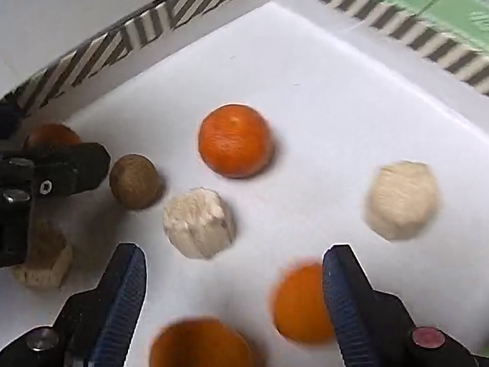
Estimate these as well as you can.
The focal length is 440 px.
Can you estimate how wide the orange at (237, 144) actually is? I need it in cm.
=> 3.2 cm
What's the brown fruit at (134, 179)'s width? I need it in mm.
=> 22 mm
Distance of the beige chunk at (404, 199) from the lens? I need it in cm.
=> 15.9 cm
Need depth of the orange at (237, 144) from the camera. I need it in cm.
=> 18.3 cm
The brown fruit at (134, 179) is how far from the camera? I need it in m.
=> 0.183 m
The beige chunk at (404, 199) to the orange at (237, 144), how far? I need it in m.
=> 0.071 m
